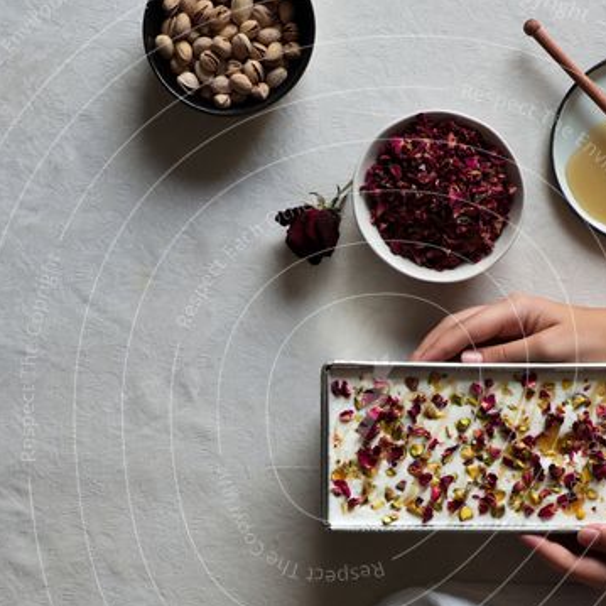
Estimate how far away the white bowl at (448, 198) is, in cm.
81.6
